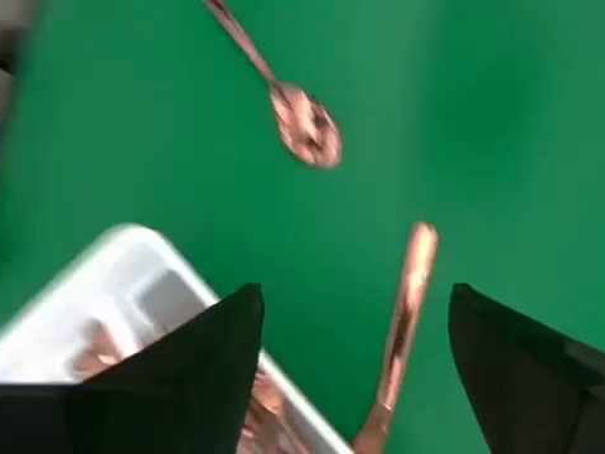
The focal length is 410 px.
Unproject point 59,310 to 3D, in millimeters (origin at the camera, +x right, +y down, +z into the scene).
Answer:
(-136, 47, 231)

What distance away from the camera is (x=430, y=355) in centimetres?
23.7

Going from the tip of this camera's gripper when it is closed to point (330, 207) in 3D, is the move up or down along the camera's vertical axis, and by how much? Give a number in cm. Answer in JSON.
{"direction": "up", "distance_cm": 3.2}

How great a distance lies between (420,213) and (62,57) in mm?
283

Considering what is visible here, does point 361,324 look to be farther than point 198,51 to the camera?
No

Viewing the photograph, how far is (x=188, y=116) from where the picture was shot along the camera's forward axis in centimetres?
28.4

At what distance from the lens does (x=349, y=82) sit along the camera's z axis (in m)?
0.274

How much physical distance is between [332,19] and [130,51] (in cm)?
14.8

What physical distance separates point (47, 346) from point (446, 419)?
23.8cm

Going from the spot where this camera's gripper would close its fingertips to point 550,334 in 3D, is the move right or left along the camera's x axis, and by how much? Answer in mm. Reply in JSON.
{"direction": "right", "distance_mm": 32}

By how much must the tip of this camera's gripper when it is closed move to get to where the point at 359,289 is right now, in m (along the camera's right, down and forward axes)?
(0.021, 0.019, 0.140)

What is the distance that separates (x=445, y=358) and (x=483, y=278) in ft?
0.175

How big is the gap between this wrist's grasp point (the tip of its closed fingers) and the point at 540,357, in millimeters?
50

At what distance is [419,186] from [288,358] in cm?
13.5

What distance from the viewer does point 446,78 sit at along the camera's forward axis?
0.266m

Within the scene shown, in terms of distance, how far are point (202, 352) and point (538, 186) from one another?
24.7cm

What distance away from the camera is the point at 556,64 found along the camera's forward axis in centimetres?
25.9

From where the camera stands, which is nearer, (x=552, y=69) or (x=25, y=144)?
(x=552, y=69)

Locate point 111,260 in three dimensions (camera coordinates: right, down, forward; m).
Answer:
(-0.106, 0.019, 0.229)

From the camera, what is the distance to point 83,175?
0.286m

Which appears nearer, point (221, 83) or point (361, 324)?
point (361, 324)

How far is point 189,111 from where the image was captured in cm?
28.5

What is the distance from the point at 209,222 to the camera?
269 mm

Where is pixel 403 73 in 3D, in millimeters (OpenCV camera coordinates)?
(68, -103, 271)

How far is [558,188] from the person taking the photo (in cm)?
24.5
